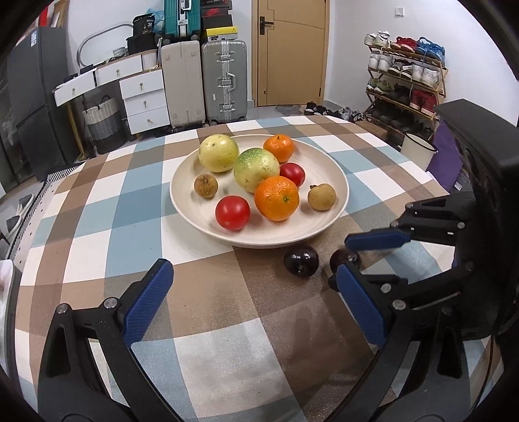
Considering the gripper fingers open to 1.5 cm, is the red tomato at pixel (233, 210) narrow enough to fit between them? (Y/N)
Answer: N
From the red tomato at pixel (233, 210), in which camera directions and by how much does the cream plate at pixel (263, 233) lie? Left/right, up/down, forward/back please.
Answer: right by 2.7 cm, down by 2.3 cm, forward by 1.5 cm
